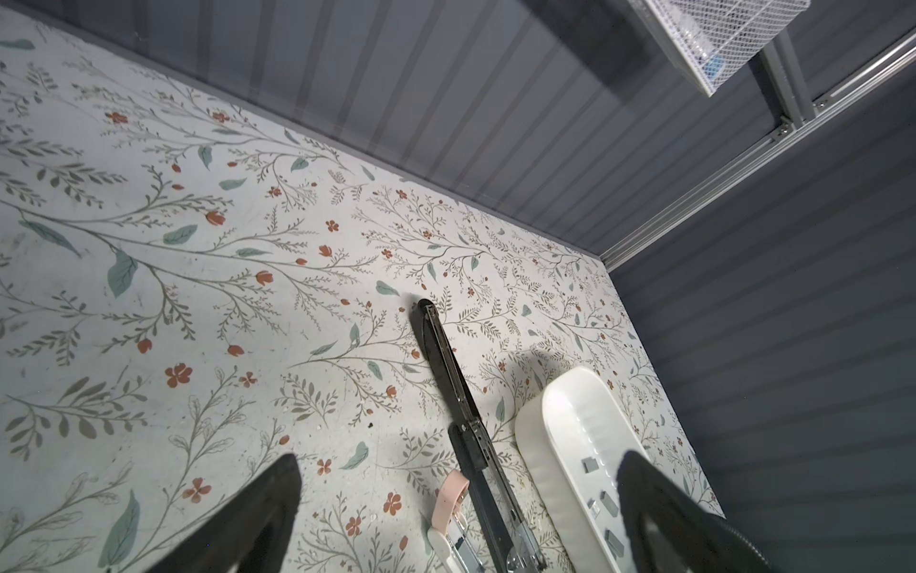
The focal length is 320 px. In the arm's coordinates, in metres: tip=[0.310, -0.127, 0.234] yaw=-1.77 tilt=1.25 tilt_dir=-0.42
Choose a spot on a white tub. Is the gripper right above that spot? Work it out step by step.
White tub: at (570, 424)
Going straight down, the gripper lands at: (288, 545)
Error right in the picture ≈ 0.343 m
Error up in the picture ≈ 0.144 m
Picture right, in the arm's axes = (cos(yaw), sin(yaw)) = (cos(-1.77), sin(-1.77)) = (-0.198, -0.980)
Picture up, in the arm's axes = (-sin(yaw), cos(yaw)) = (0.980, -0.198)
Move = error right × picture right + error up × picture up = 0.343 × (-0.198, -0.980) + 0.144 × (0.980, -0.198) = (0.073, -0.365) m
Target = tip + move = (0.310, -0.127) + (0.073, -0.365) = (0.383, -0.492) m
Length of the move = √(0.073² + (-0.365)²) = 0.372 m
Lined up (within 0.02 m)? 0.372 ≥ 0.02, so no
